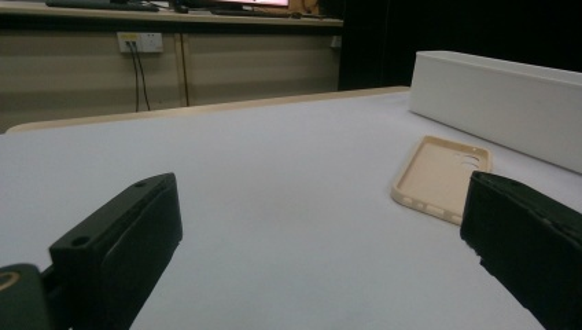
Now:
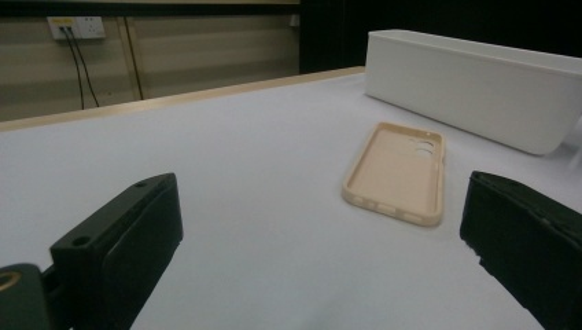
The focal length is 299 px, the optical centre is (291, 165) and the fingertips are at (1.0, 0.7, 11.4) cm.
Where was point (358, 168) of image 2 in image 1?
[405, 174]
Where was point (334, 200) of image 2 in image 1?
[383, 200]
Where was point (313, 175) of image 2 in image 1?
[362, 177]
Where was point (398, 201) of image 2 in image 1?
[446, 204]
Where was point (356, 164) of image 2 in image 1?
[404, 170]
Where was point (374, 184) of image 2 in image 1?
[422, 188]
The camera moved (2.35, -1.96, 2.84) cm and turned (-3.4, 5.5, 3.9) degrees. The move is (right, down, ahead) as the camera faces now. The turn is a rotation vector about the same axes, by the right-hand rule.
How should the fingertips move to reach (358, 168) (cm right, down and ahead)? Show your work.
Same point in image 1: (405, 174)
Lens distortion: small
Without the rotation = (405, 174) rotated by (3.4, -5.5, -3.9) degrees = (373, 150)
Disparity in y = 150 - 168 = -18 px
Pixels from centre = 150 - 165 = -15 px
Depth = (focal length * move down - pixels from centre * move ahead) / disparity = (299 * (-1.96) - (-15) * 2.84) / (-18) = (-586.04 - (-42.6)) / (-18) = -543.44 / (-18) = 30.2 cm
Right of the camera = (x - centre x) * depth / focal length = (358 - 291) * 30.2 / 299 = 6.8 cm
Down from the camera = (y - centre y) * depth / focal length = (168 - 165) * 30.2 / 299 = 0.3 cm
Offset = (right, down, depth) - fingertips = (6.8, 0.3, 30.2) - (1.0, 0.7, 11.4) = (5.8, -0.4, 18.8) cm
Between the fingers? no
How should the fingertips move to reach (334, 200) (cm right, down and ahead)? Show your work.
Same point in image 1: (383, 200)
Lens distortion: small
Without the rotation = (383, 200) rotated by (3.4, -5.5, -3.9) degrees = (354, 176)
Disparity in y = 176 - 200 = -24 px
Pixels from centre = 176 - 165 = 11 px
Depth = (focal length * move down - pixels from centre * move ahead) / disparity = (299 * (-1.96) - 11 * 2.84) / (-24) = (-586.04 - 31.24) / (-24) = -617.28 / (-24) = 25.7 cm
Right of the camera = (x - centre x) * depth / focal length = (334 - 291) * 25.7 / 299 = 3.7 cm
Down from the camera = (y - centre y) * depth / focal length = (200 - 165) * 25.7 / 299 = 3.0 cm
Offset = (right, down, depth) - fingertips = (3.7, 3.0, 25.7) - (1.0, 0.7, 11.4) = (2.7, 2.3, 14.3) cm
Between the fingers? no
